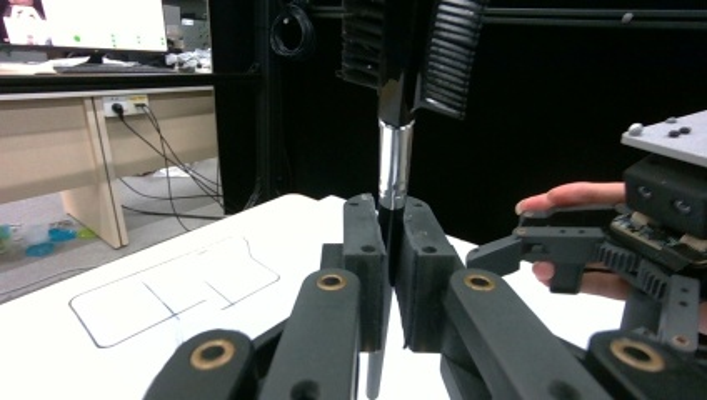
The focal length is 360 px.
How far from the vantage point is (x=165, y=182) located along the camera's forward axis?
2.294m

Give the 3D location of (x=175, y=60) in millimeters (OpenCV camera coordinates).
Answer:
(-851, -669, 1722)

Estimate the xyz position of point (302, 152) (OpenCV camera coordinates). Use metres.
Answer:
(-0.200, -0.188, 1.424)

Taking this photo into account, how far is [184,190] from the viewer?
217.2 centimetres

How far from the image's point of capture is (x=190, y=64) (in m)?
1.710

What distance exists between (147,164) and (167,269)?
53.20 inches

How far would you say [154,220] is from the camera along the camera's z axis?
1830 millimetres

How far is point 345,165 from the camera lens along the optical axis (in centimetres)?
131.2

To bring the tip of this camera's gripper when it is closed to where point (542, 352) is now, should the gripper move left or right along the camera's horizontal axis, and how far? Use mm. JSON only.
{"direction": "right", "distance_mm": 19}

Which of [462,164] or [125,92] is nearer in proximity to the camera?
[462,164]

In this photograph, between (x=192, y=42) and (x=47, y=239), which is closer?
(x=47, y=239)

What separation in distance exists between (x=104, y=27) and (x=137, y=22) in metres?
0.132

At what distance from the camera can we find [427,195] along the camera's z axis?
1.168 metres

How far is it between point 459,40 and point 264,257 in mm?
433

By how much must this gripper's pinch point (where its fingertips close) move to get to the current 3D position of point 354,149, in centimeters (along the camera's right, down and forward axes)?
(-0.7, -18.7, 115.8)

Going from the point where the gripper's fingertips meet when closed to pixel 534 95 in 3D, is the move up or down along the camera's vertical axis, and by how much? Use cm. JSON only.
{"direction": "up", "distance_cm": 28.3}

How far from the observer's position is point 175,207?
77.48 inches

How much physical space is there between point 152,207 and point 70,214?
0.361 metres

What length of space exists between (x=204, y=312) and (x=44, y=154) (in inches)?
52.61

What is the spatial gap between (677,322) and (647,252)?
4.6 cm

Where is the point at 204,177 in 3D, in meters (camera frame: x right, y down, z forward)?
(-0.856, -0.132, 2.072)

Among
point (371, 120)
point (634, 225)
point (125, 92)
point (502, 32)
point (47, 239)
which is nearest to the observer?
point (634, 225)

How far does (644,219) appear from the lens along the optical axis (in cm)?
20.6

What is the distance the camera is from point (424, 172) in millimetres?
1155

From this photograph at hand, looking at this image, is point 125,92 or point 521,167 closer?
point 521,167

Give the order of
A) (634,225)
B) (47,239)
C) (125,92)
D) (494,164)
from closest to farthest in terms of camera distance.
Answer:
(634,225)
(494,164)
(125,92)
(47,239)

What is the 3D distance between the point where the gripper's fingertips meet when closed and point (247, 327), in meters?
0.292
